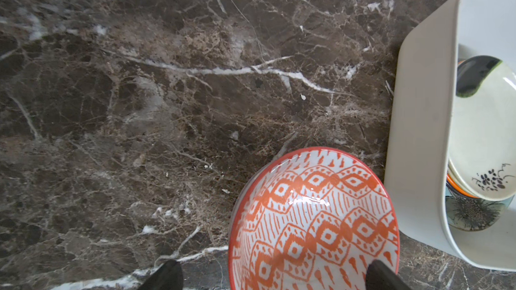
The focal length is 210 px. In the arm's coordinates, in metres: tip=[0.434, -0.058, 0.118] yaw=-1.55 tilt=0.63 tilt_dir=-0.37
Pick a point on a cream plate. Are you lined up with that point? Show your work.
Cream plate: at (491, 145)
Spot straight below the gripper: (250, 240)
Offset right in the picture ≈ 0.292 m
Offset up in the picture ≈ 0.075 m
Picture right, in the arm's axes = (cos(yaw), sin(yaw)) = (cos(-1.55), sin(-1.55)) = (0.021, -1.000)
Picture up, in the arm's axes = (-sin(yaw), cos(yaw)) = (1.000, 0.021)
Move = offset right × picture right + offset up × picture up = 0.292 × (0.021, -1.000) + 0.075 × (1.000, 0.021) = (0.081, -0.290) m
Goal = tip + move = (0.434, -0.058) + (0.081, -0.290) = (0.515, -0.348) m
Length of the move = √(0.081² + (-0.290)²) = 0.301 m
Lined up (within 0.02 m)? 0.301 ≥ 0.02, so no
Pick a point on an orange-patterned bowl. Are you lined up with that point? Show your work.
Orange-patterned bowl: at (314, 224)
Spot straight below the gripper: (250, 240)
Offset right in the picture ≈ 0.058 m
Offset up in the picture ≈ 0.004 m
Picture right, in the arm's axes = (cos(yaw), sin(yaw)) = (cos(-1.55), sin(-1.55)) = (0.021, -1.000)
Picture up, in the arm's axes = (-sin(yaw), cos(yaw)) = (1.000, 0.021)
Move = offset right × picture right + offset up × picture up = 0.058 × (0.021, -1.000) + 0.004 × (1.000, 0.021) = (0.005, -0.058) m
Goal = tip + move = (0.434, -0.058) + (0.005, -0.058) = (0.439, -0.116) m
Length of the move = √(0.005² + (-0.058)²) = 0.058 m
Lined up (within 0.02 m)? 0.058 ≥ 0.02, so no
